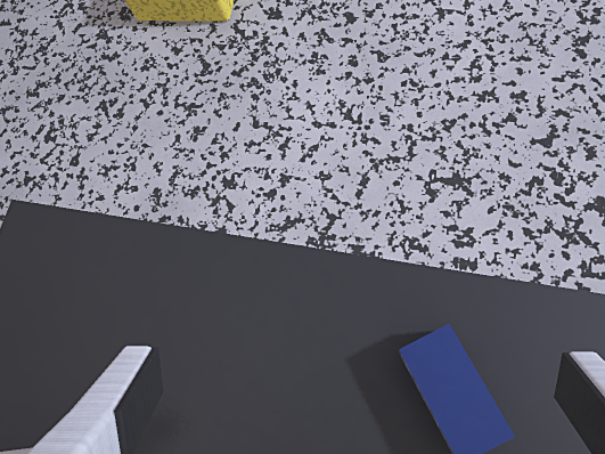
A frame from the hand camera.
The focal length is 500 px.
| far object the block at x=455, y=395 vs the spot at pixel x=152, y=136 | The spot at pixel x=152, y=136 |
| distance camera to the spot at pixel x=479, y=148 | 263 mm |
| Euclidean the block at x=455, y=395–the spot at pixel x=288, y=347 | 82 mm |
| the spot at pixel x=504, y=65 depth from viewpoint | 276 mm |
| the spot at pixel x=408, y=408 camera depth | 228 mm |
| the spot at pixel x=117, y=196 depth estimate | 295 mm |
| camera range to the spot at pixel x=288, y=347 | 247 mm |
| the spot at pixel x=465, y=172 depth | 260 mm |
